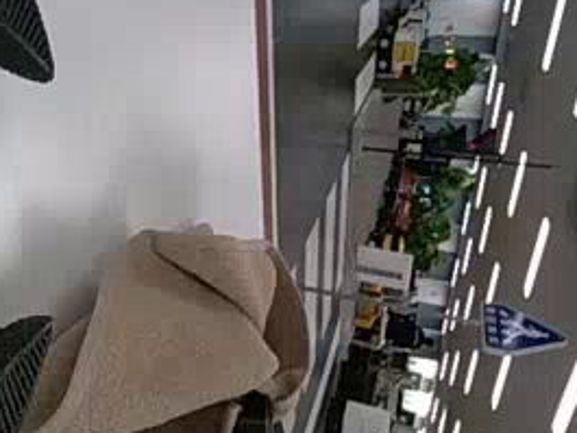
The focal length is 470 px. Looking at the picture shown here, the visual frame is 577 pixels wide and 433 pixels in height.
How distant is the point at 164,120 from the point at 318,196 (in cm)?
482.6

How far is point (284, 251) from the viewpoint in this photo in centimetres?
409.5

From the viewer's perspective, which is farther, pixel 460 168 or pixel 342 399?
pixel 460 168

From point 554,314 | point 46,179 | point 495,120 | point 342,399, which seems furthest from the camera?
point 495,120

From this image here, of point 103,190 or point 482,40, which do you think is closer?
point 103,190

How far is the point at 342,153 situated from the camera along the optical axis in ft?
20.974

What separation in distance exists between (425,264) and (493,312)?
7527 mm

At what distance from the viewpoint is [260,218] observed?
697 mm

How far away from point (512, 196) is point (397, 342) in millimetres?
3573

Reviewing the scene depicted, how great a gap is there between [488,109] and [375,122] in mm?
6133

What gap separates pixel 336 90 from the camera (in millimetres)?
5434

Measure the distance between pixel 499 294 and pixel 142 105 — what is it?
9.235 meters

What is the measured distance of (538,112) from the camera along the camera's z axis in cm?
786.4

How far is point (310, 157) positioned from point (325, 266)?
6.302 feet

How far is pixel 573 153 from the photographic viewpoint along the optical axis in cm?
582.1

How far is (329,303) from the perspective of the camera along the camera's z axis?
275.31 inches

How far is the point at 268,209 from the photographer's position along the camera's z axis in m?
3.512

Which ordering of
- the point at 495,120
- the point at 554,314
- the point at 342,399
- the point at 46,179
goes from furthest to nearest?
the point at 495,120 > the point at 342,399 > the point at 554,314 > the point at 46,179

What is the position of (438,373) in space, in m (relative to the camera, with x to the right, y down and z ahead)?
(3.376, 3.562, 11.247)

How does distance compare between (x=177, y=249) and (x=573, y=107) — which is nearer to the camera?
(x=177, y=249)

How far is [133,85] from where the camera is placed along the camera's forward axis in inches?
14.40

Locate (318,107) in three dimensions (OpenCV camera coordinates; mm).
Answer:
(289, -1075, 4665)

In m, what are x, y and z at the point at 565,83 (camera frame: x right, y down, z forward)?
(3.694, -1.796, 6.644)
